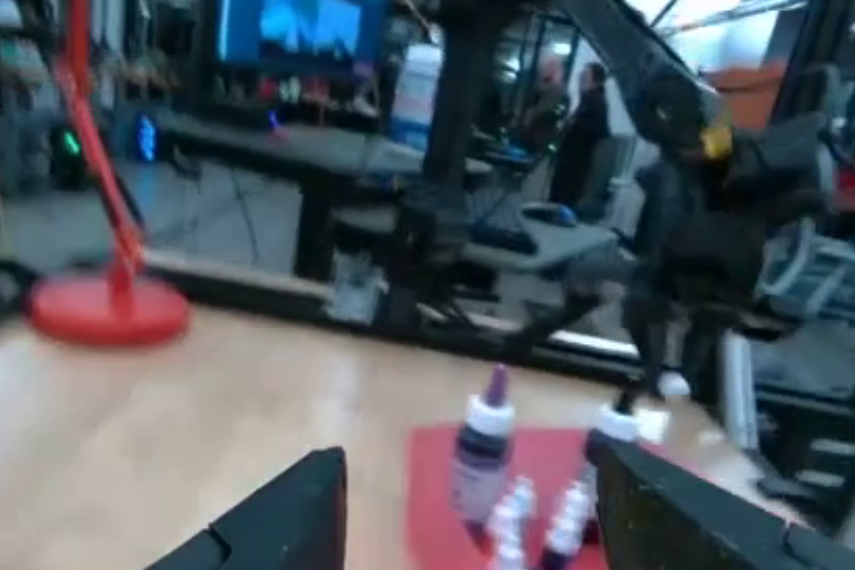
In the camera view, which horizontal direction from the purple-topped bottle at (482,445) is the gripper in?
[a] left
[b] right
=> [a] left
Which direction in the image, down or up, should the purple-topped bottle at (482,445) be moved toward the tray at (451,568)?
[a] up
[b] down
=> [b] down
